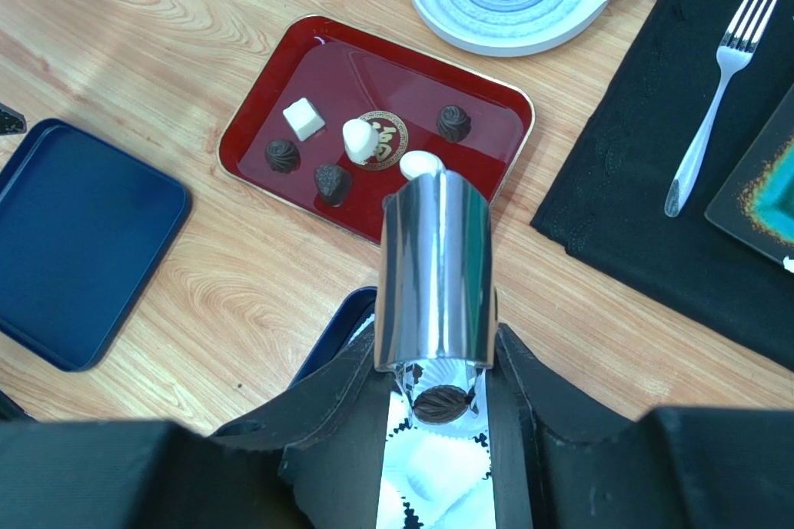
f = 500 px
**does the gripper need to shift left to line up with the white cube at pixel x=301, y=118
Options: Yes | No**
Yes

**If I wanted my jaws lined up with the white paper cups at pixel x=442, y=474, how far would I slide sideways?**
Right: 5 millimetres.

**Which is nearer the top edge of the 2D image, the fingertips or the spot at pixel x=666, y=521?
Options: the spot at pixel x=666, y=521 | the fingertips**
the fingertips

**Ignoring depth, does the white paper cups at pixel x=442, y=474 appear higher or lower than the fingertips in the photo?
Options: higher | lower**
lower

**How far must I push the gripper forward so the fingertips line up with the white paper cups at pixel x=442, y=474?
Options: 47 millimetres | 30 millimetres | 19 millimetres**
30 millimetres

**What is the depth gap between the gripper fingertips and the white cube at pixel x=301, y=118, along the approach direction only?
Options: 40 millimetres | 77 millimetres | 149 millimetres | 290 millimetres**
290 millimetres

